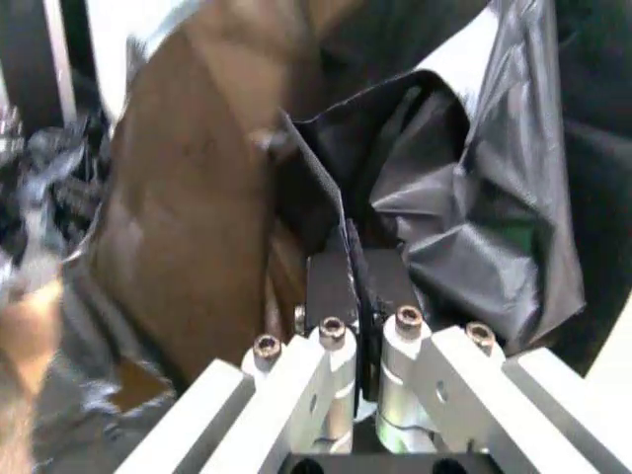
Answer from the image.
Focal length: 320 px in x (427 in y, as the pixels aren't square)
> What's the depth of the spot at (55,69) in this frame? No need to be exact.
88 cm.
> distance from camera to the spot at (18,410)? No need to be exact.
49 cm.
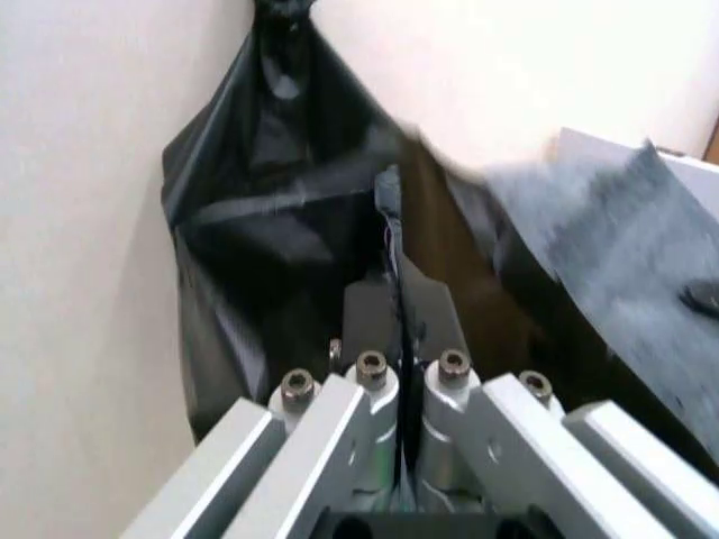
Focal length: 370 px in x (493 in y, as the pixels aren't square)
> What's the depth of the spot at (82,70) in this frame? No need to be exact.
30 cm.
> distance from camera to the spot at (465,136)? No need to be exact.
59 cm.
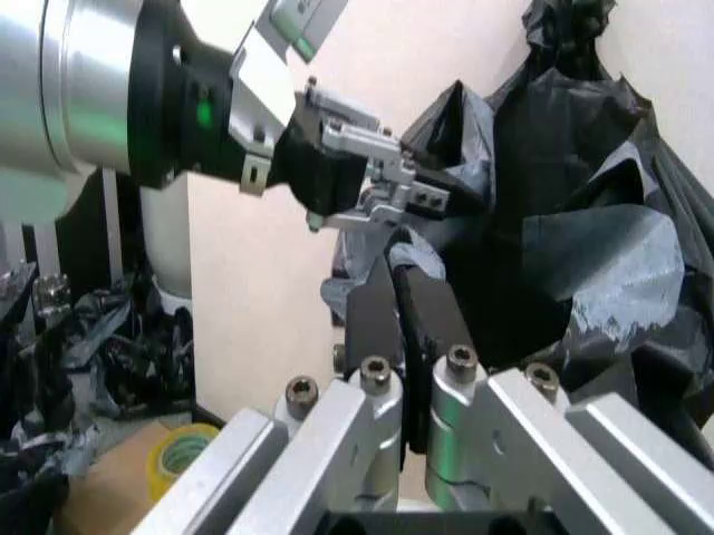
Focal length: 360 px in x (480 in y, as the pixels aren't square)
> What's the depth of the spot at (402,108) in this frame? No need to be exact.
47 cm.
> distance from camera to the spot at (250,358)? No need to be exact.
69 cm.
